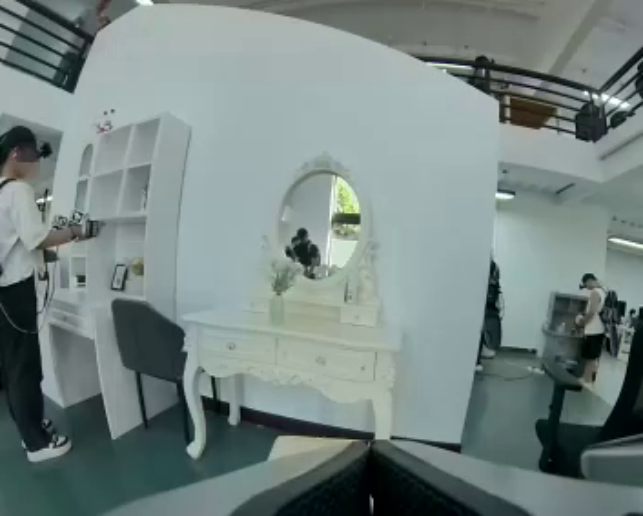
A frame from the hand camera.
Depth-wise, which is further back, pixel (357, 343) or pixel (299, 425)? Of pixel (357, 343) and pixel (299, 425), the camera is farther from pixel (299, 425).
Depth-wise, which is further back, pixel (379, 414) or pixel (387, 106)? Of pixel (379, 414) and pixel (387, 106), the camera is farther from pixel (387, 106).
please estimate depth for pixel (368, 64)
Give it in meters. From the lens, pixel (368, 64) is about 1.48 m away.
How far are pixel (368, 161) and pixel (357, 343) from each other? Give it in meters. The actual distance between pixel (368, 161) and pixel (357, 343) is close to 0.97 m.
